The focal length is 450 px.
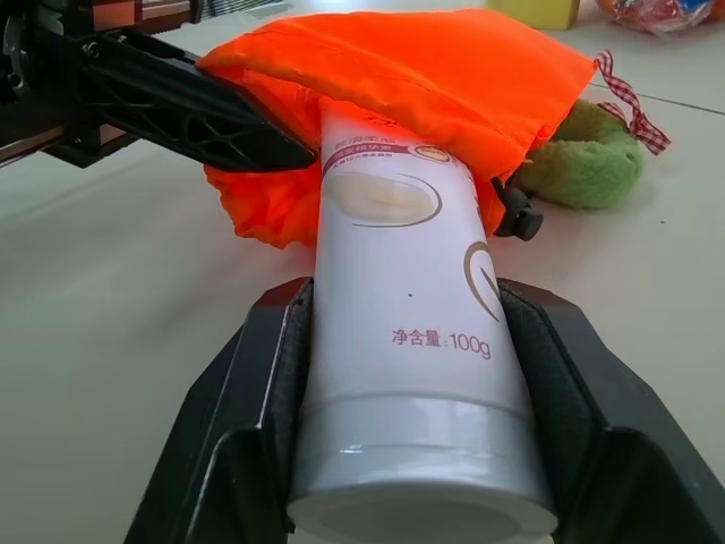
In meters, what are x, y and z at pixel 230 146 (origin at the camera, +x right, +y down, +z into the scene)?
(-0.038, -0.038, 0.135)

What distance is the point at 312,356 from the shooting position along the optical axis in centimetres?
7.9

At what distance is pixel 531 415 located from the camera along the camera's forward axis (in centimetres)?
6.9

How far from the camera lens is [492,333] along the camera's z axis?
0.08 m

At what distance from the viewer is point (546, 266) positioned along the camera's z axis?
0.505ft

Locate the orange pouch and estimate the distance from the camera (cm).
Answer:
(385, 68), 12.6 cm

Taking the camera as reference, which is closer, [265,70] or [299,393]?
[299,393]

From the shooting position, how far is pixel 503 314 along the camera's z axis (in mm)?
83

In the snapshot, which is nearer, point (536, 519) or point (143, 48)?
point (536, 519)

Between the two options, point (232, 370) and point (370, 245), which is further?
point (370, 245)

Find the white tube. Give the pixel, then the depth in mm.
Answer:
(414, 341), 71 mm

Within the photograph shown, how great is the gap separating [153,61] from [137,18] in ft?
0.09

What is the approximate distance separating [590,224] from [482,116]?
75mm

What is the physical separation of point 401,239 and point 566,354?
0.04 meters

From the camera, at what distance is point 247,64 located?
126 millimetres

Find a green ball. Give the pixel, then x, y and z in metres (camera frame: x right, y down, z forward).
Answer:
(583,159), at (0.086, -0.043, 0.170)

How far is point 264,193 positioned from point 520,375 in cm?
10.6

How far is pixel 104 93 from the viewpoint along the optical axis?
131mm

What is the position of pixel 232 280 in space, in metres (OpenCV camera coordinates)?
(-0.047, 0.003, 0.171)

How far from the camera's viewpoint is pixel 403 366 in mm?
68
